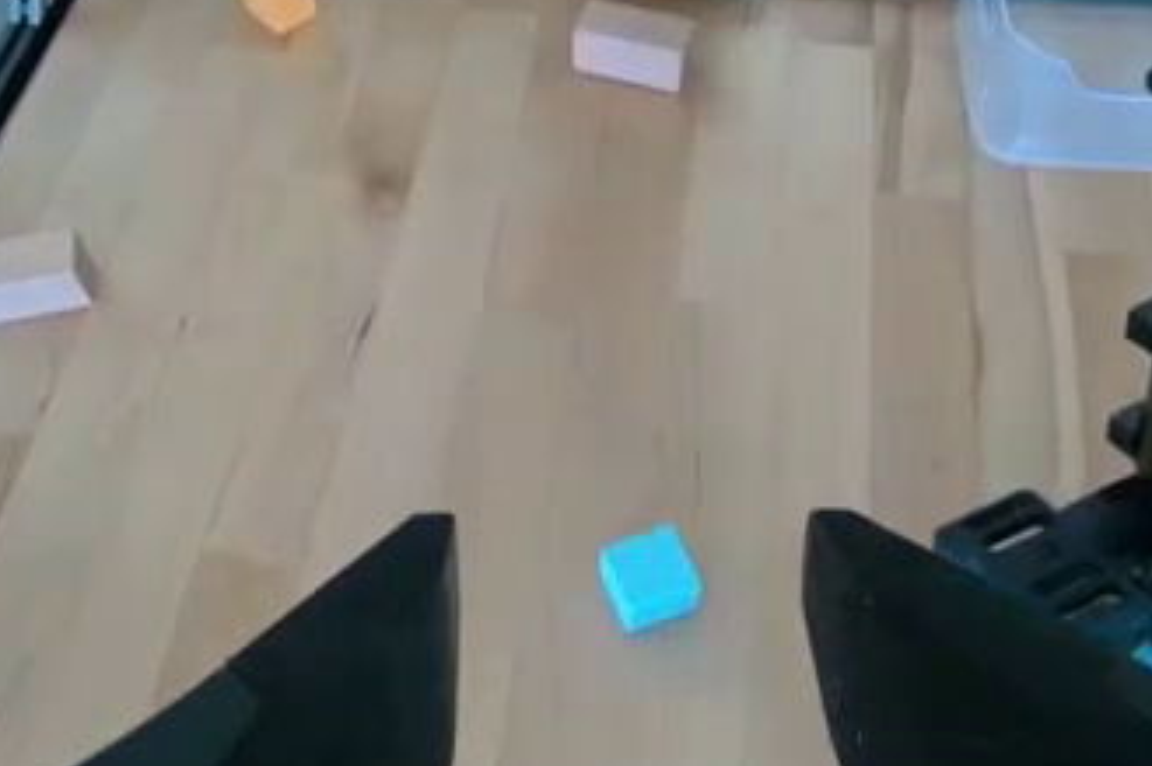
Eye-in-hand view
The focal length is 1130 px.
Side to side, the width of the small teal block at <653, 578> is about 37 millimetres.
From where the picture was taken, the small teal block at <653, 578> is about 453 millimetres away.
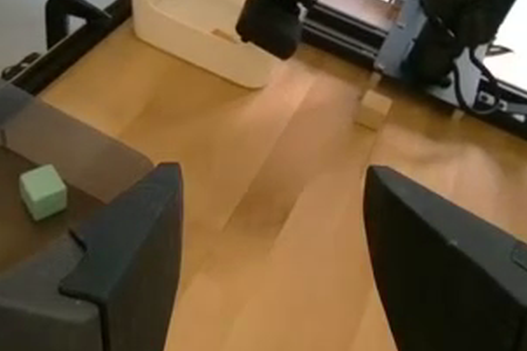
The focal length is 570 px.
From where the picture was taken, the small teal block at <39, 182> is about 486 millimetres away.
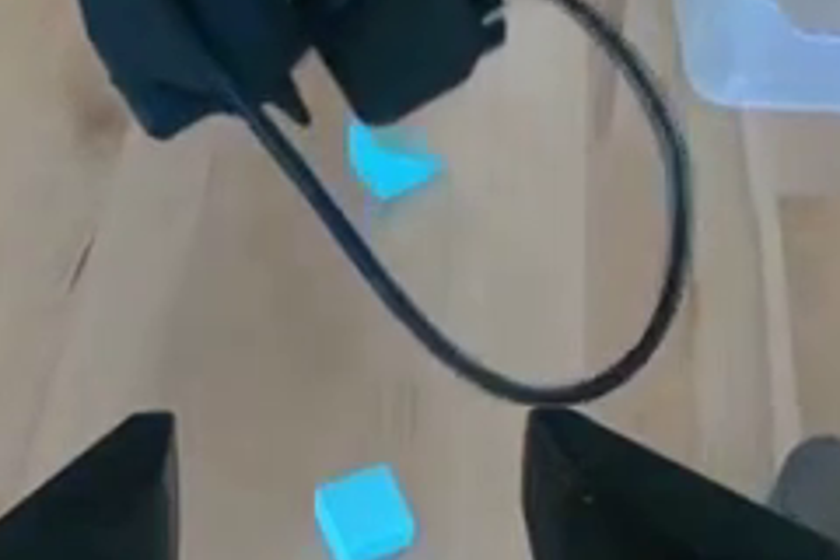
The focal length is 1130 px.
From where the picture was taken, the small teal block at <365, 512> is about 453 millimetres away.
